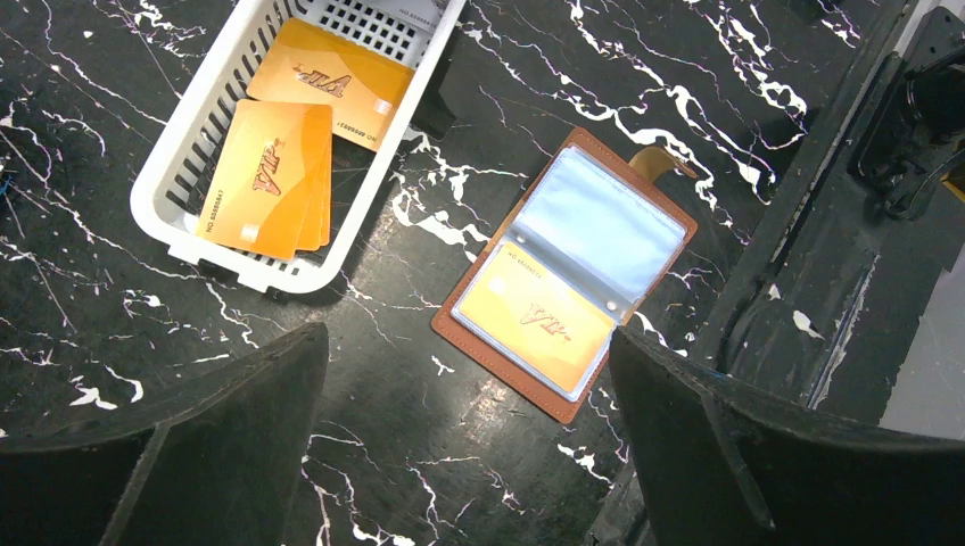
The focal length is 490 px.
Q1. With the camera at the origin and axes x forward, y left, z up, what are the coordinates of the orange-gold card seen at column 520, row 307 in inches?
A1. 11.8, -1.1, -0.7

